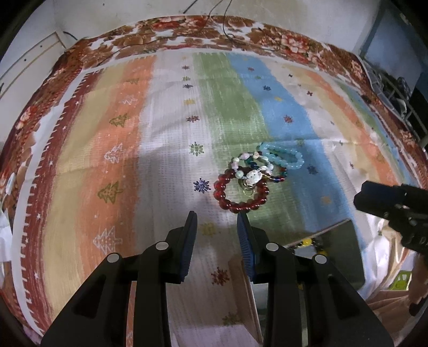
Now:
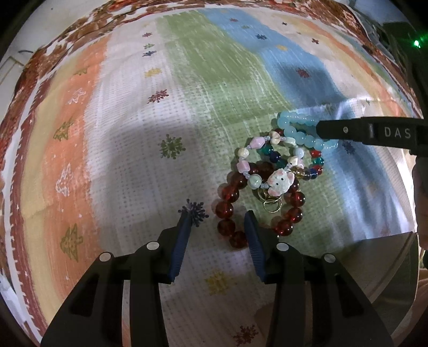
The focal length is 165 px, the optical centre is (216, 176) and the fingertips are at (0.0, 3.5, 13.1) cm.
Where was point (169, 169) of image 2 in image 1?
[192, 161]
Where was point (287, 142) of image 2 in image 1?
[263, 158]
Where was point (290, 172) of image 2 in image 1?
[260, 172]
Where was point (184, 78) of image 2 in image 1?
[209, 112]
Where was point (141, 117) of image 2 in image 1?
[181, 128]
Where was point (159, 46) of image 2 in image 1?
[194, 81]
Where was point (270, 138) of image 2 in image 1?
[252, 154]
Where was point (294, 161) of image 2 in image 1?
[263, 167]
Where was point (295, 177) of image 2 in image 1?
[263, 177]
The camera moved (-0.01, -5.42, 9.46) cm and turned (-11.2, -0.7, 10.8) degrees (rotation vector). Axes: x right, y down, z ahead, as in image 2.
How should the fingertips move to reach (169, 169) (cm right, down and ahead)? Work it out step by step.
Match in image 1: (192, 161)
Lens distortion: small
Without the rotation = (192, 161) rotated by (11.2, 0.7, -10.8) degrees = (188, 133)
Shift in y = 133 - 169 = -36 px
Pixels from centre = 133 - 176 = -43 px
Depth = (focal length * move down - pixels from centre * move ahead) / shift = (165 * (-5.42) - (-43) * 9.46) / (-36) = (-894.3 - (-406.78)) / (-36) = -487.52 / (-36) = 13.5 cm
Right of the camera: about -4.0 cm
Down from the camera: about -0.6 cm
Offset = (right, down, depth) - fingertips = (-4.0, -0.6, 13.5) - (0.0, 3.5, 13.1) = (-4.0, -4.1, 0.4) cm
Between the fingers? no
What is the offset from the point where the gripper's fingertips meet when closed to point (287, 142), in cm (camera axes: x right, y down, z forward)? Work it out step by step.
Match in image 1: (263, 158)
Lens distortion: too large to triangulate
Depth: about 13.1 cm
Right of the camera: about 6.1 cm
Down from the camera: about -3.0 cm
Offset = (right, down, depth) - fingertips = (6.1, -3.0, 13.1) - (0.0, 3.5, 13.1) = (6.1, -6.5, 0.0) cm
Between the fingers? no
